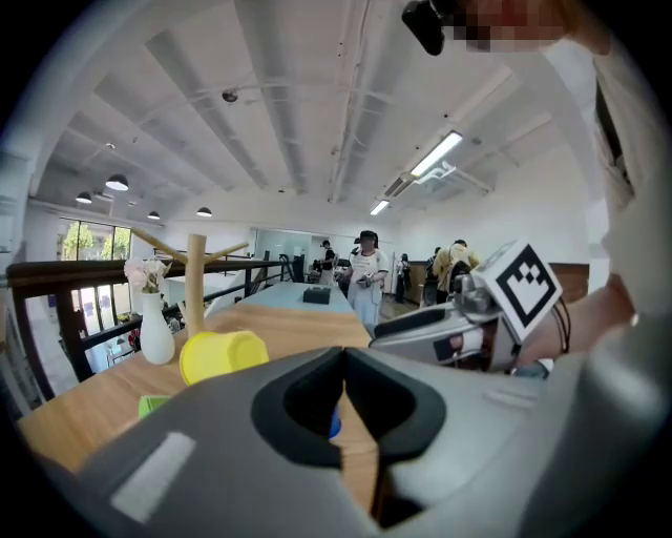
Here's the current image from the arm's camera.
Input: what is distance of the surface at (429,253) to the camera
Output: 409.7 centimeters.
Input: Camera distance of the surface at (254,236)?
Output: 549.1 centimeters.
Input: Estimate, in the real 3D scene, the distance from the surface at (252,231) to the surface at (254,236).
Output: 22.8 centimeters.
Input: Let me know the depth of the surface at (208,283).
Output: 517.5 centimeters.
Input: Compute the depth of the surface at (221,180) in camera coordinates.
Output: 440.9 centimeters.
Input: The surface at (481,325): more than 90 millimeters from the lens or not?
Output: Yes.
